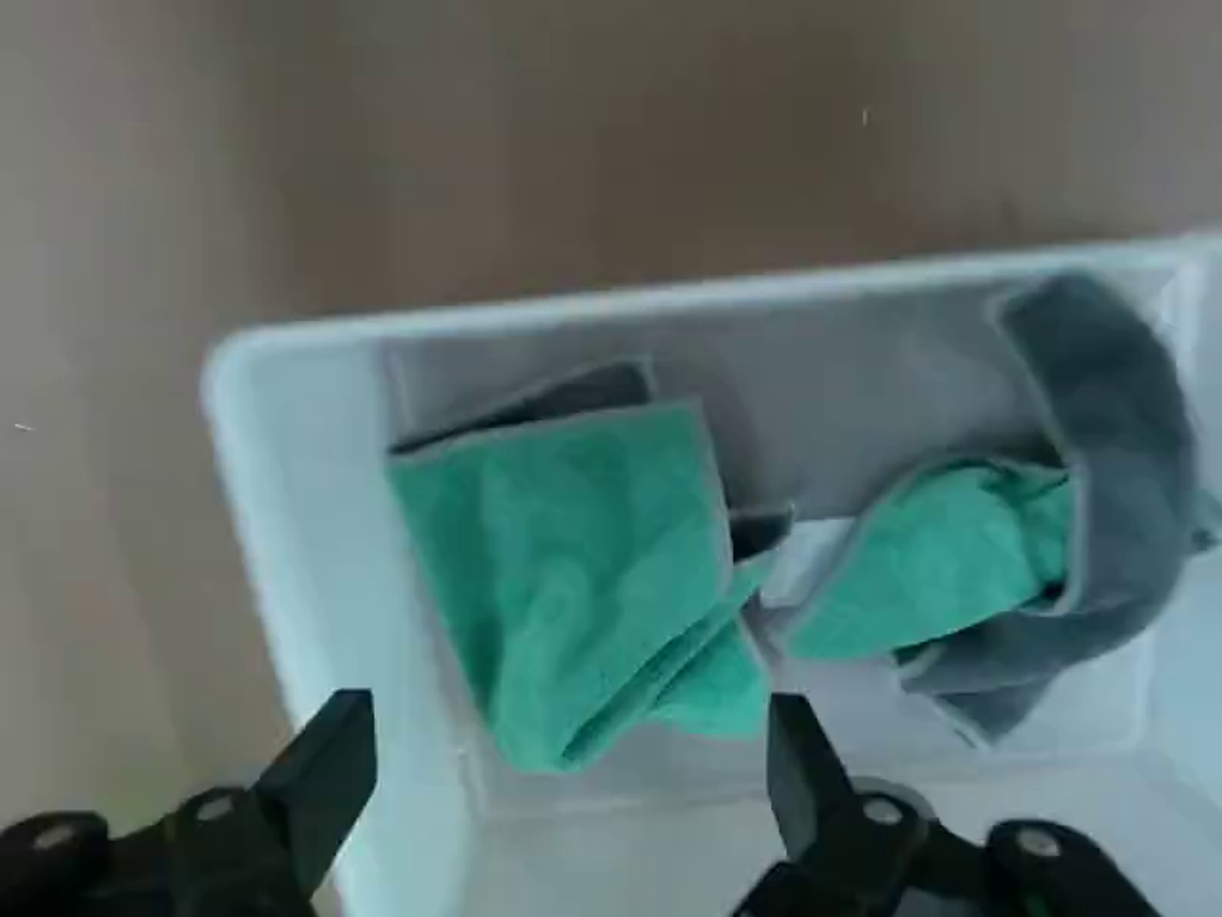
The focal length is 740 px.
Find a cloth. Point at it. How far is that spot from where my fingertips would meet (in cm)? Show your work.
Where the fingertips would meet: at (575, 709), depth: about 15.6 cm
Cloth: at (575, 545), depth: about 24.9 cm
Ahead = object depth - fingertip depth = 24.9 - 15.6 = 9.3 cm
Right of the fingertips: about -0.5 cm
Down from the fingertips: about -2.5 cm
Straight-line distance = sqrt(ahead^2 + right^2 + down^2) = sqrt(9.3^2 + (-0.5)^2 + (-2.5)^2) = 9.6 cm
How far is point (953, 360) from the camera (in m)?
0.258
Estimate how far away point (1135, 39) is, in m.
0.229
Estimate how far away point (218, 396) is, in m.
0.165
